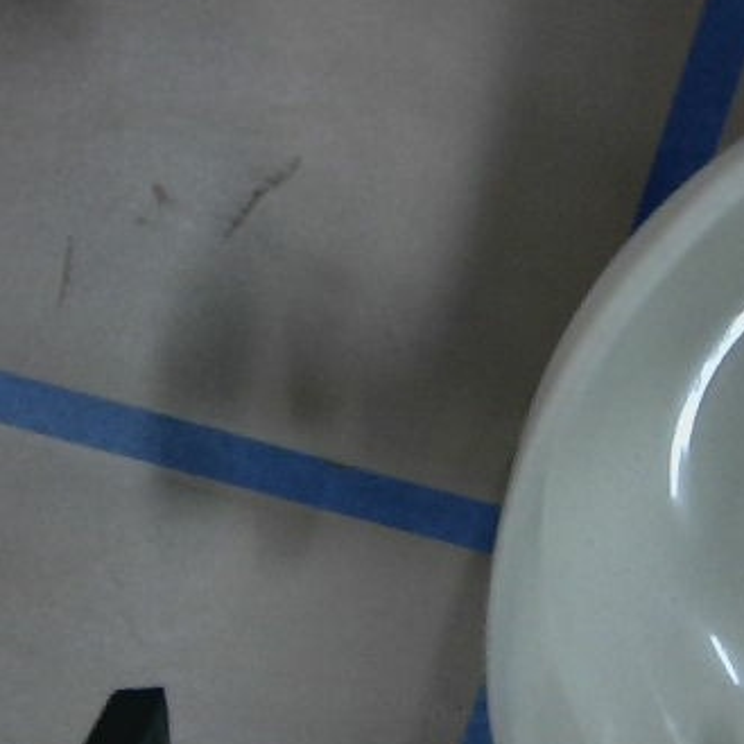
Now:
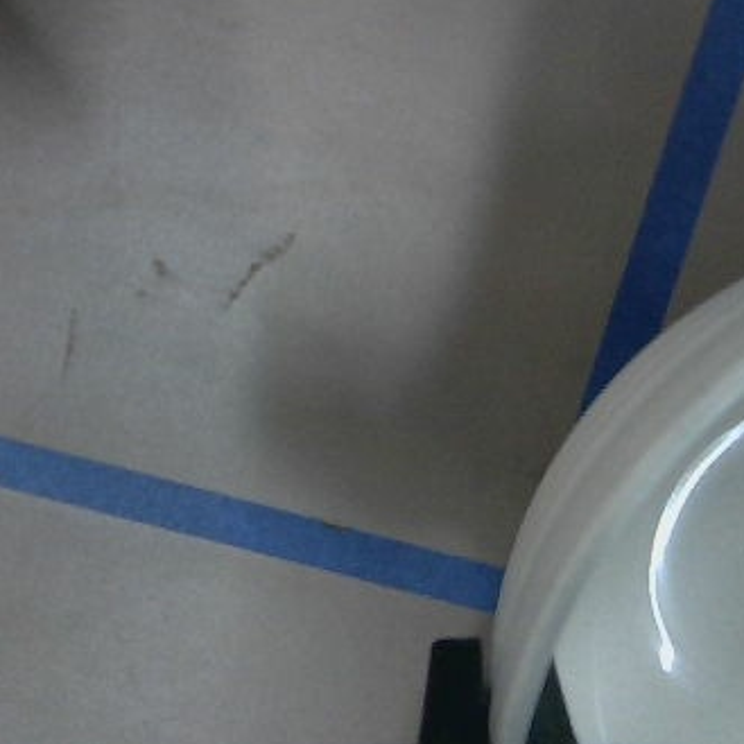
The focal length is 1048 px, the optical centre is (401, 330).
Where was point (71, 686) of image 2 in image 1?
[67, 630]
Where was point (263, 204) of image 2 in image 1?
[267, 127]
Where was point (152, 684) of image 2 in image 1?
[151, 628]
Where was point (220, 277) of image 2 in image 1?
[222, 203]
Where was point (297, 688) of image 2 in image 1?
[300, 633]
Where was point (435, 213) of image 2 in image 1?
[445, 138]
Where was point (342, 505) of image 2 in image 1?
[347, 443]
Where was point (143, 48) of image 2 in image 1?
out of view
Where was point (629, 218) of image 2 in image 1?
[646, 144]
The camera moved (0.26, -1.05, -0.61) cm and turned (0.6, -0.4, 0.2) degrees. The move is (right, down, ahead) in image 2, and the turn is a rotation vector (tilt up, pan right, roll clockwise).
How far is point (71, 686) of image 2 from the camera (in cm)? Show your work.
In image 1: (67, 630)
Lens distortion: small
With the camera's turn undone = (67, 630) rotated by (-0.6, 0.4, -0.2) degrees = (75, 642)
Shift in y = 642 - 686 = -44 px
Pixels from centre = 642 - 330 = 312 px
Depth = (focal length · move down - pixels from centre · move ahead) / shift = (1048 · (-1.05) - 312 · (-0.61)) / (-44) = (-1100.4 - (-190.32)) / (-44) = -910.08 / (-44) = 20.7 cm
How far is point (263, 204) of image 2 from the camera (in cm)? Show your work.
In image 1: (267, 127)
Lens distortion: small
With the camera's turn undone = (267, 127) rotated by (-0.6, 0.4, -0.2) degrees = (274, 139)
Shift in y = 139 - 204 = -65 px
Pixels from centre = 139 - 330 = -191 px
Depth = (focal length · move down - pixels from centre · move ahead) / shift = (1048 · (-1.05) - (-191) · (-0.61)) / (-65) = (-1100.4 - 116.51) / (-65) = -1216.91 / (-65) = 18.7 cm
